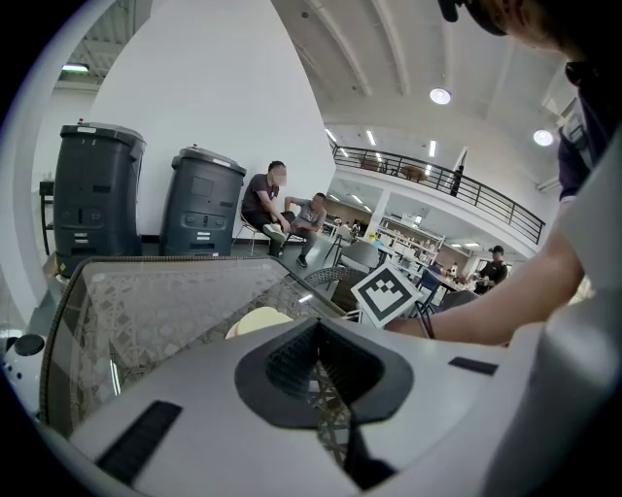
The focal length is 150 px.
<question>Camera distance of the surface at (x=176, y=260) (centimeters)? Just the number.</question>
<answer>31.9</answer>
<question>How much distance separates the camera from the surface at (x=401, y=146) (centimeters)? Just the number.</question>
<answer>519.4</answer>
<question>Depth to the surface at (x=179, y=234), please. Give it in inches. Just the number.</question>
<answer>33.9</answer>
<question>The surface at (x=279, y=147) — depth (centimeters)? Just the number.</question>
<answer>192.5</answer>
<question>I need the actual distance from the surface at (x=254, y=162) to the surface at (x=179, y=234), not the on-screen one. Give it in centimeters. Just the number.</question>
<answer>141.8</answer>
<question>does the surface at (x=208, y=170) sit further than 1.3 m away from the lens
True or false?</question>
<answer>false</answer>
